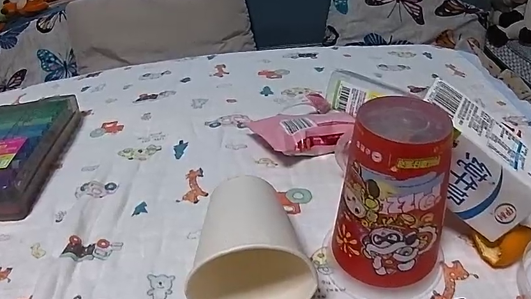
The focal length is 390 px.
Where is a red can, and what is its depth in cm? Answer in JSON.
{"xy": [387, 230], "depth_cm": 21.9}
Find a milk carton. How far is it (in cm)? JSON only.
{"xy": [497, 177], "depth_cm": 22.4}
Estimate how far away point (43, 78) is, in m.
1.126
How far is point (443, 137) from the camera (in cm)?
19.1
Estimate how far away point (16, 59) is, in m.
1.099
